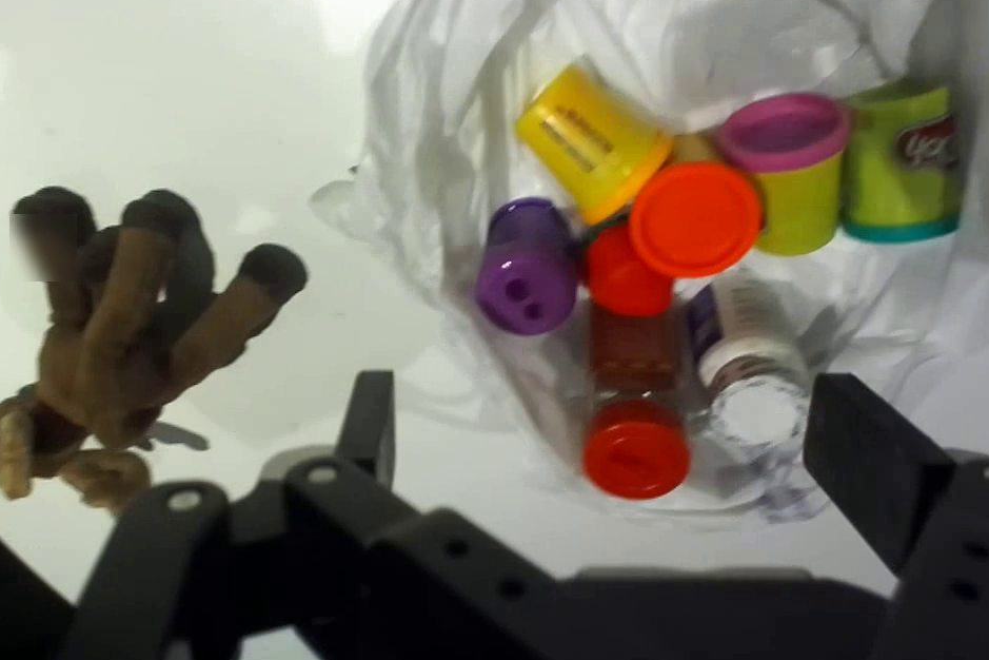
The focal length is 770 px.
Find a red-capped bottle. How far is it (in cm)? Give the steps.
Pixel: (636, 451)
Edge pixels: (635, 499), (642, 317)
Apparent span = √((642 - 635)² + (499 - 317)²) = 182 px
True span ≈ 8.2 cm
Depth = focal length · true span / apparent span = 770 · 8.2 / 182 = 34.7 cm
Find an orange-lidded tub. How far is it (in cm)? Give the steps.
Pixel: (695, 218)
Edge pixels: (629, 220), (763, 220)
Apparent span = 763 - 629 = 134 px
True span ≈ 5.3 cm
Depth = focal length · true span / apparent span = 770 · 5.3 / 134 = 30.5 cm
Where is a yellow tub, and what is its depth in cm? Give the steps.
Pixel: (586, 139)
Edge pixels: (531, 101), (640, 190)
Apparent span = √((640 - 531)² + (190 - 101)²) = 141 px
True span ≈ 5.8 cm
Depth = focal length · true span / apparent span = 770 · 5.8 / 141 = 31.7 cm
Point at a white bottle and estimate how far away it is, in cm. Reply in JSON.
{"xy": [755, 372], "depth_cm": 32.1}
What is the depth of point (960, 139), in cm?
30.4
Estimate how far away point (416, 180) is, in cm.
31.9
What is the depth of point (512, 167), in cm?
37.1
